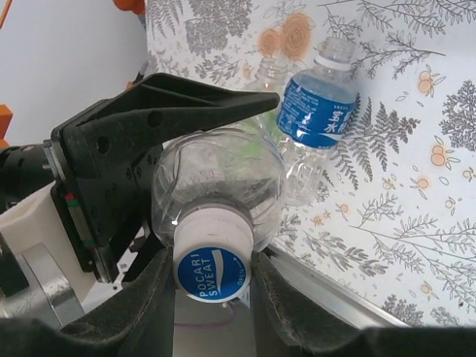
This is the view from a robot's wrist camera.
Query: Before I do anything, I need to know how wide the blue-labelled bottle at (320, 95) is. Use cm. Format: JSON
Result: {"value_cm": 6.0}
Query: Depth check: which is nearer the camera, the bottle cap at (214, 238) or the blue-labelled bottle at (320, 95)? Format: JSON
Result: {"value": "bottle cap"}
